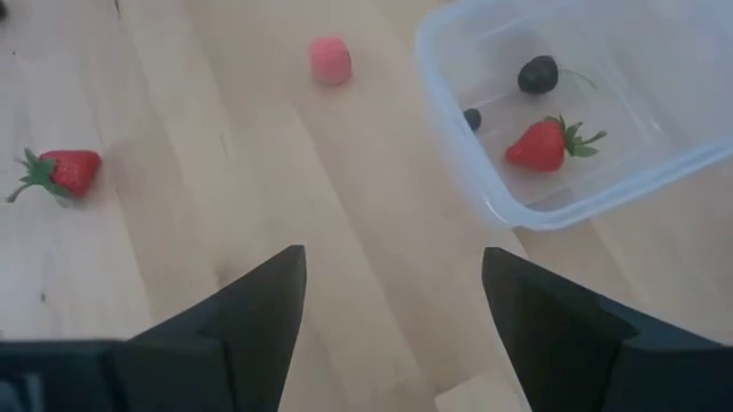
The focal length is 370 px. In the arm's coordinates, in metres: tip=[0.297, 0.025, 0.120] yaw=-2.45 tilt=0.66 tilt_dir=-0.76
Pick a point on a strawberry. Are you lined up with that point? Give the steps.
Strawberry: pixel (62, 171)
Spot straight below the gripper: (401, 295)
Gap right in the image ≈ -0.225 m
Gap up in the image ≈ 0.079 m
Image right, in the arm's axes = (cos(yaw), sin(yaw)) = (cos(-2.45), sin(-2.45)) = (-0.770, -0.638)
Image up, in the arm's axes = (-sin(yaw), cos(yaw)) = (0.638, -0.770)
Move = gap right × image right + gap up × image up = -0.225 × (-0.770, -0.638) + 0.079 × (0.638, -0.770) = (0.224, 0.083) m
Goal = tip + move = (0.297, 0.025) + (0.224, 0.083) = (0.521, 0.108) m
Distance to move = √(0.224² + 0.083²) = 0.239 m
Lined up (within 0.02 m)? 0.239 ≥ 0.02, so no
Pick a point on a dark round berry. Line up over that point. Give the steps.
Dark round berry: pixel (538, 78)
Spot straight below the gripper: (401, 295)
Gap right in the image ≈ 0.097 m
Gap up in the image ≈ 0.143 m
Image right, in the arm's axes = (cos(yaw), sin(yaw)) = (cos(-2.45), sin(-2.45)) = (-0.770, -0.638)
Image up, in the arm's axes = (-sin(yaw), cos(yaw)) = (0.638, -0.770)
Move = gap right × image right + gap up × image up = 0.097 × (-0.770, -0.638) + 0.143 × (0.638, -0.770) = (0.017, -0.172) m
Goal = tip + move = (0.297, 0.025) + (0.017, -0.172) = (0.314, -0.147) m
Distance to move = √(0.017² + (-0.172)²) = 0.173 m
Lined up to begin with (within 0.02 m)? 0.173 ≥ 0.02, so no
